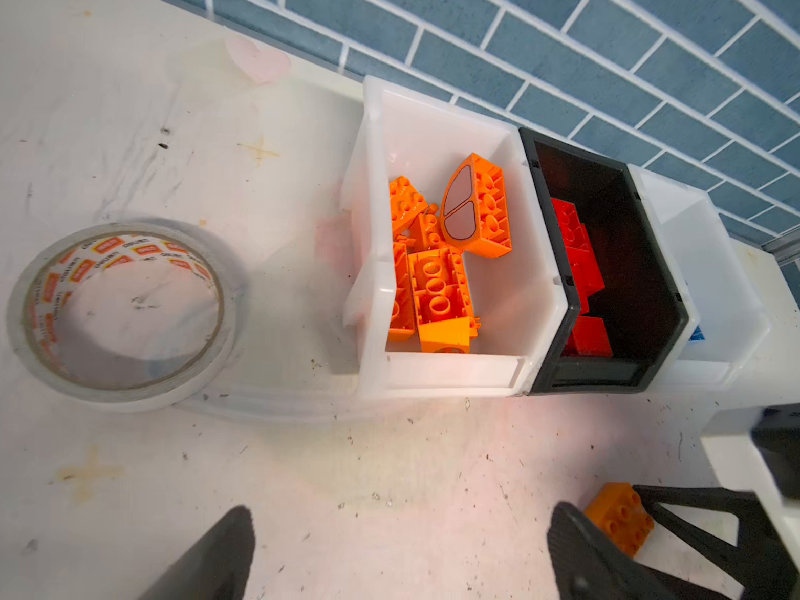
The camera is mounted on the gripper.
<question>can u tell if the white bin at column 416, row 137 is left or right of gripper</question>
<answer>right</answer>
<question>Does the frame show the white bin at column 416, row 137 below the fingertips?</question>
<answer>No.</answer>
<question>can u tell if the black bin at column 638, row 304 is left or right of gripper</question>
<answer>right</answer>
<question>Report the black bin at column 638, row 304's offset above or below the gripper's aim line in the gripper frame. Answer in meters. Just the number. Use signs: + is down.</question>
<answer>0.031</answer>
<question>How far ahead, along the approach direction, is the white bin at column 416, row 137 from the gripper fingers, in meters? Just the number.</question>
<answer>0.216</answer>
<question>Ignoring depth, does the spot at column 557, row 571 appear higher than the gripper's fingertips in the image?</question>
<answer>No.</answer>
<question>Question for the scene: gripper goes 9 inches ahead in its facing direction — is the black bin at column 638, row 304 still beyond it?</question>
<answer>No.</answer>
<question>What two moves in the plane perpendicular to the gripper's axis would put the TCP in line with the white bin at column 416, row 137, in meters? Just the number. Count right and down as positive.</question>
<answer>(0.012, -0.082)</answer>
